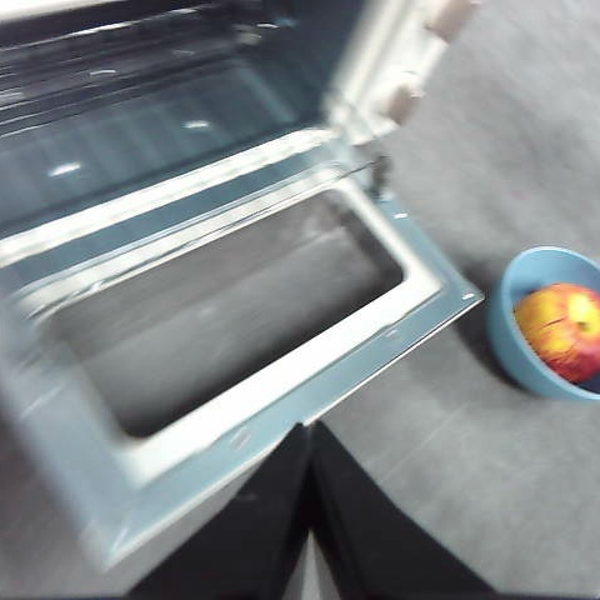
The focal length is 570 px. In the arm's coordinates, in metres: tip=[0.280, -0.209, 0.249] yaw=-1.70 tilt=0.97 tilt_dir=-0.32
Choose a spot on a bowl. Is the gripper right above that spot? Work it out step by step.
Bowl: pixel (526, 276)
Where the gripper would land: (201, 585)
Offset right in the image ≈ 0.226 m
Offset up in the image ≈ 0.219 m
Image right, in the arm's axes = (cos(yaw), sin(yaw)) = (cos(-1.70), sin(-1.70)) = (-0.129, -0.992)
Image up, in the arm's axes = (-sin(yaw), cos(yaw)) = (0.992, -0.129)
Move = offset right * image right + offset up * image up = 0.226 * (-0.129, -0.992) + 0.219 * (0.992, -0.129) = (0.188, -0.252) m
Target = tip + move = (0.280, -0.209) + (0.188, -0.252) = (0.468, -0.461) m
Length of the move = sqrt(0.188^2 + (-0.252)^2) = 0.314 m
Lined up (within 0.02 m)? 0.314 >= 0.02, so no
